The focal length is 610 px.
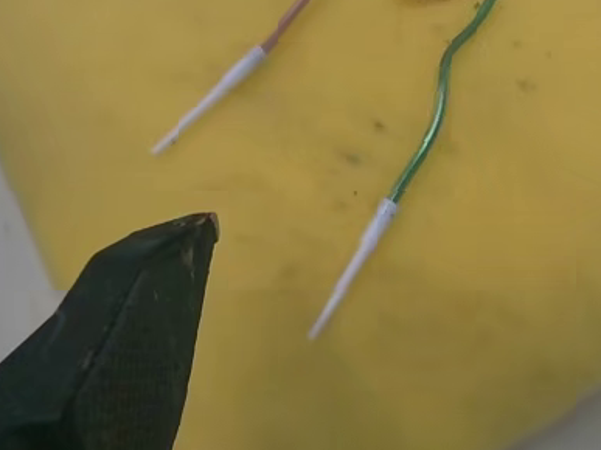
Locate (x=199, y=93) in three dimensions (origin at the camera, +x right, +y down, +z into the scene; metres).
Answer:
(-0.031, -0.041, 0.194)

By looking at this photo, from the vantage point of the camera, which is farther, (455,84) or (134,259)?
(455,84)

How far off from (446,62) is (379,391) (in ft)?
0.337

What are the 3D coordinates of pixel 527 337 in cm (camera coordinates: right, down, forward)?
(6.5, 3.3, 17.6)

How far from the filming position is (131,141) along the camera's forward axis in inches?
7.56

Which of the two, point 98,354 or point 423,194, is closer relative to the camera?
point 98,354

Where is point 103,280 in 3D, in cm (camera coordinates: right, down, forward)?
(-2.3, 0.6, 7.7)

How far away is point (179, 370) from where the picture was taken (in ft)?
0.296

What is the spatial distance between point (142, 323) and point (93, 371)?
0.035 feet

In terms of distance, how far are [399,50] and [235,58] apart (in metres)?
0.053

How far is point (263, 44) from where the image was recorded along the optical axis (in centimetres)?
19.3

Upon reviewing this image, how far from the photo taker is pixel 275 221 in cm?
18.4

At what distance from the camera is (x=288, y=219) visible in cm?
18.4

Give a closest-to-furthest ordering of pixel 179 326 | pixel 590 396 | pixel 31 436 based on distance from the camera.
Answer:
pixel 31 436 < pixel 179 326 < pixel 590 396

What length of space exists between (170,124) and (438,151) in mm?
83

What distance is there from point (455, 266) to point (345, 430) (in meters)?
0.055

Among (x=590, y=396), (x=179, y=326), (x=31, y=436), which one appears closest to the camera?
(x=31, y=436)

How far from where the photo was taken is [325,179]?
0.187 meters

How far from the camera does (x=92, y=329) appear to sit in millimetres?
70

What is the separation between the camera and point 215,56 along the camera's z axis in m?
0.197

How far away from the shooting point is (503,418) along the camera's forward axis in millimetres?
173

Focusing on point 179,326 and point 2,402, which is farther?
point 179,326

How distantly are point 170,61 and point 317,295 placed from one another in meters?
0.087
